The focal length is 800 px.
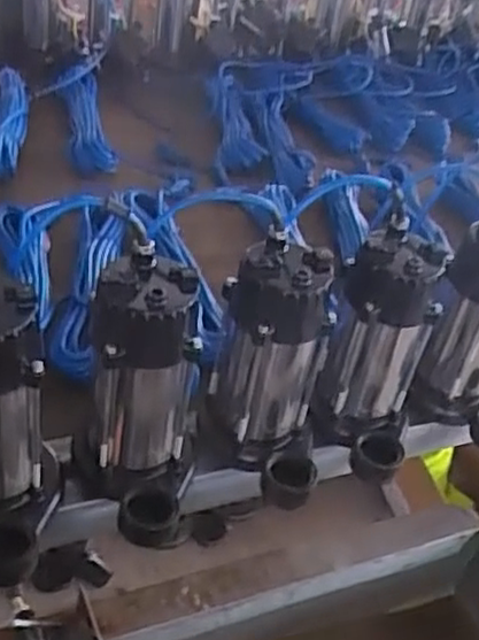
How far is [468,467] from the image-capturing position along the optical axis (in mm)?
1737

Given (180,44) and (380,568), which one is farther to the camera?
(180,44)

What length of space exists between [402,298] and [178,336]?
234 mm

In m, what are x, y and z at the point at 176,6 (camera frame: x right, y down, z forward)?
(-0.123, -0.617, 1.618)

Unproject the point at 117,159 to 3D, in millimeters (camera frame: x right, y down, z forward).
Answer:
(-195, -257, 1309)

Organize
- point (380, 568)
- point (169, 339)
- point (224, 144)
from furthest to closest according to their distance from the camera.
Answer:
point (224, 144), point (380, 568), point (169, 339)

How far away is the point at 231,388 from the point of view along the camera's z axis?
0.857 meters

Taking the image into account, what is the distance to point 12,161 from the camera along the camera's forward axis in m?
1.224

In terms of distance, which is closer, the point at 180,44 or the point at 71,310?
the point at 71,310

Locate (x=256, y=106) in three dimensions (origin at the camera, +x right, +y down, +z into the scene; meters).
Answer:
(0.033, -0.392, 1.494)

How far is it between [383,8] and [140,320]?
4.207ft

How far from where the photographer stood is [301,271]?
71.6 centimetres

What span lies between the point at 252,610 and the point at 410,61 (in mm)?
1367

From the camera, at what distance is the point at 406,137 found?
5.048ft

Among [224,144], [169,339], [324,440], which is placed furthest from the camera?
[224,144]

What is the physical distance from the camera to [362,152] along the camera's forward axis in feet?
4.817

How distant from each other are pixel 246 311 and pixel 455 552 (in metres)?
0.341

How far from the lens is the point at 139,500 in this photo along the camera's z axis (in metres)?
0.751

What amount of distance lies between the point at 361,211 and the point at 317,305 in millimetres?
587

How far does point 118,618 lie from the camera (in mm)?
677

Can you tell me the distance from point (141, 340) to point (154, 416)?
0.585 ft

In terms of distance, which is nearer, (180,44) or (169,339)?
(169,339)

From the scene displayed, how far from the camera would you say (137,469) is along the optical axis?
2.570ft
